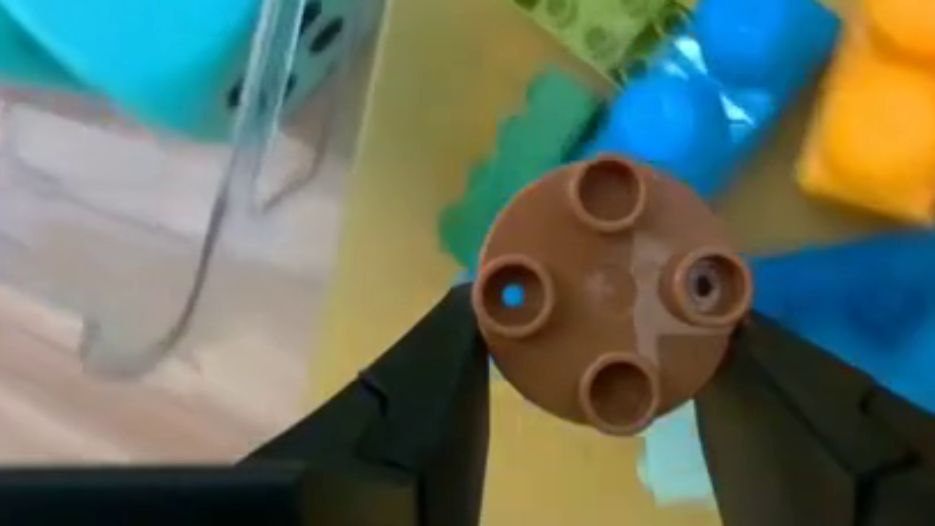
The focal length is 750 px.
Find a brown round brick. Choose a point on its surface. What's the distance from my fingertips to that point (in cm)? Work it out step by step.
Where the fingertips would meet: at (597, 321), depth: about 10.9 cm
Brown round brick: at (609, 292), depth: about 8.9 cm
Ahead = object depth - fingertip depth = 8.9 - 10.9 = -2.0 cm
Right of the fingertips: about 0.0 cm
Down from the fingertips: about -0.7 cm
Distance = sqrt(ahead^2 + right^2 + down^2) = sqrt((-2.0)^2 + 0.0^2 + (-0.7)^2) = 2.1 cm
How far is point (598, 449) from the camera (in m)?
0.238
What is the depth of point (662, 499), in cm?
23.1
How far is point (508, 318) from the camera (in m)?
0.088
